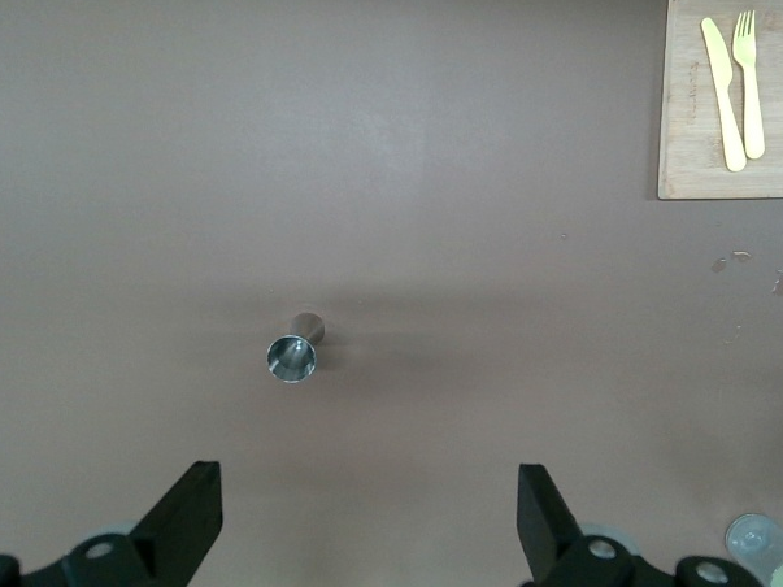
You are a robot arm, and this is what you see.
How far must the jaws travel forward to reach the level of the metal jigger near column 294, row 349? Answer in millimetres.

350 mm

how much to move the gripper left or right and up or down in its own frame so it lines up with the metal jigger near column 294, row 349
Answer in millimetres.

left 103 mm, down 39 mm

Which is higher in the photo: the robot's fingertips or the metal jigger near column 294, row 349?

the metal jigger near column 294, row 349

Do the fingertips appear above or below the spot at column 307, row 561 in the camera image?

above

